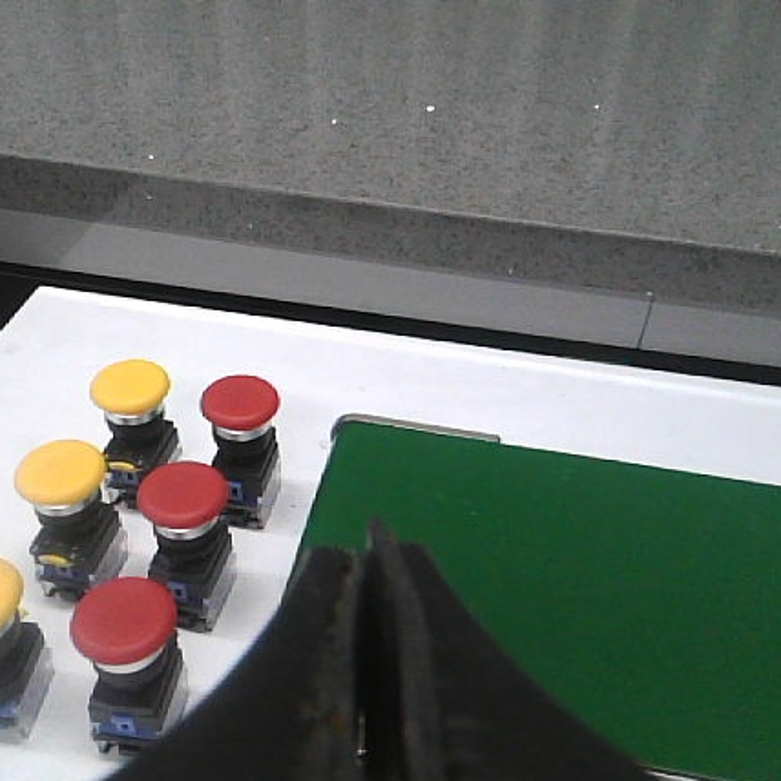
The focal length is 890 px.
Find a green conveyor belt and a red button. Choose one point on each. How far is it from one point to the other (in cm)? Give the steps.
Green conveyor belt: pixel (745, 630), depth: about 34.6 cm
Red button: pixel (128, 615), depth: about 33.8 cm
Difference in the image plane: about 23.5 cm
Depth difference = 34.6 - 33.8 = 0.8 cm
Distance = sqrt(difference in the image plane^2 + depth difference^2) = sqrt(23.5^2 + 0.8^2) = 23.5 cm
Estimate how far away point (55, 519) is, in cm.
39.3
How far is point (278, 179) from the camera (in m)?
0.561
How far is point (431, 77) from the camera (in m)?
0.698
